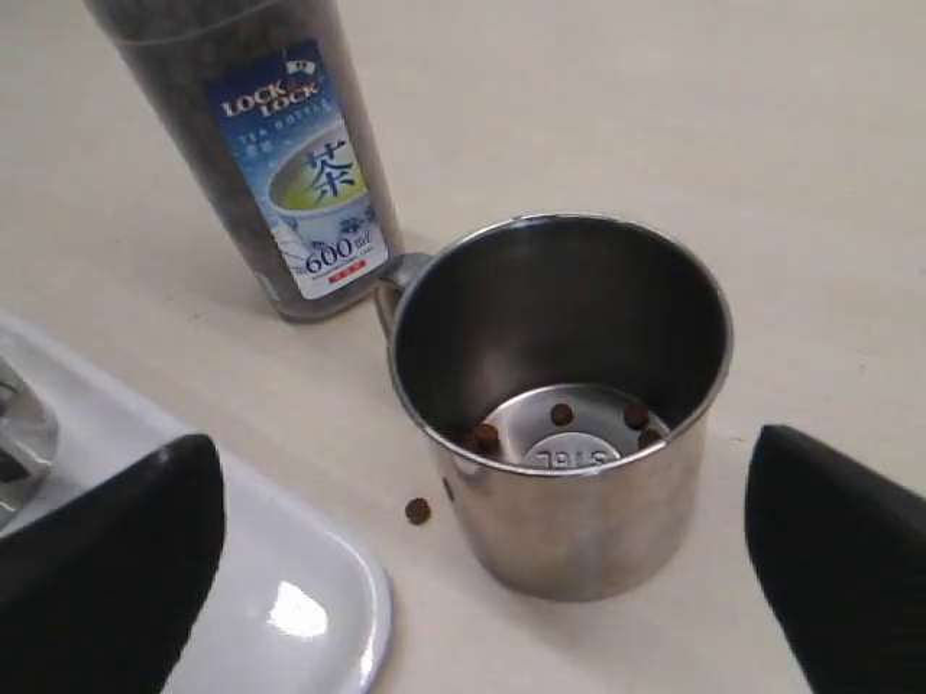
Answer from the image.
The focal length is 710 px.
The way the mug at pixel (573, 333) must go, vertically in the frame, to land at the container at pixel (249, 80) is up.
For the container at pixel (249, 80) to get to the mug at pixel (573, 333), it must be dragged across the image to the right.
